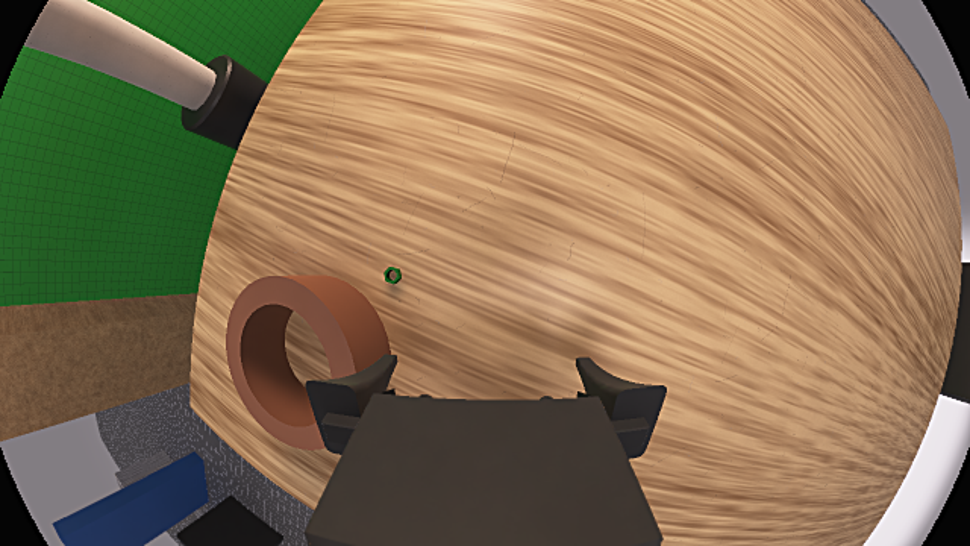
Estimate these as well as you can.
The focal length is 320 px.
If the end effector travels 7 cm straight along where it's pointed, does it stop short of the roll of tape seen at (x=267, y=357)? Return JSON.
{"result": false}
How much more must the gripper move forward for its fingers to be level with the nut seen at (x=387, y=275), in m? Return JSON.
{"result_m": 0.060}
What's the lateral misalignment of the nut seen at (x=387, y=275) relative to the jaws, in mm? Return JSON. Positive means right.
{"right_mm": -62}
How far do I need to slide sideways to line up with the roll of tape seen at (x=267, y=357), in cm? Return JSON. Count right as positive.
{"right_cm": -15.6}
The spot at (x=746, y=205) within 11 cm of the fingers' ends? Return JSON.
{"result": false}
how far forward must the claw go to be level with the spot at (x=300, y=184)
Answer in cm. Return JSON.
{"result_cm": 8.8}
